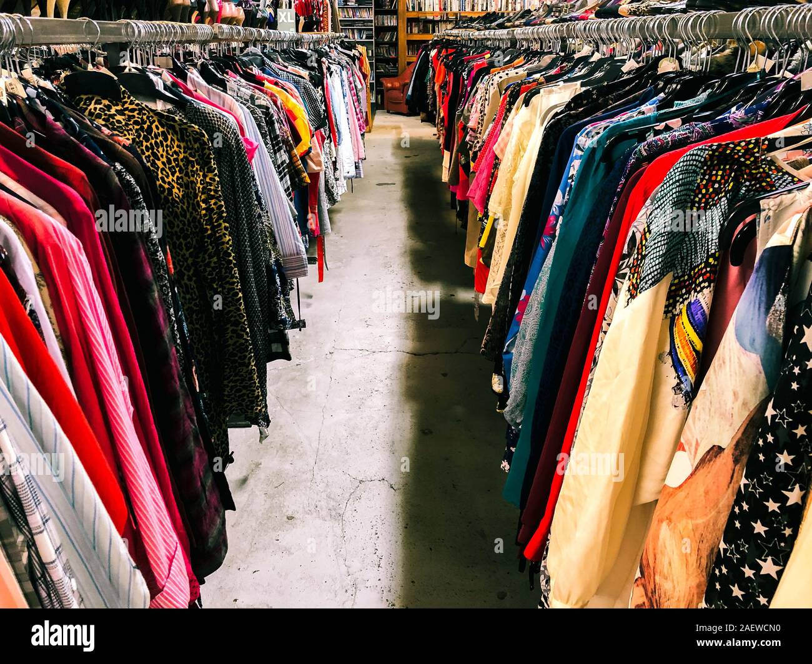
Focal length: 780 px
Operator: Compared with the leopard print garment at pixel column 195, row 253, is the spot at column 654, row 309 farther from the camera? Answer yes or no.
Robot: no
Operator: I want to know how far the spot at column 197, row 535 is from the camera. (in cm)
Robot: 121.4 cm
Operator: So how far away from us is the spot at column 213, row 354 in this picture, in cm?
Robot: 143.6 cm
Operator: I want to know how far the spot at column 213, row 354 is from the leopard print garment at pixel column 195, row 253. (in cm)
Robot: 19.5 cm
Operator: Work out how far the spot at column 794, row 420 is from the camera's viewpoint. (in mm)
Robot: 820 mm
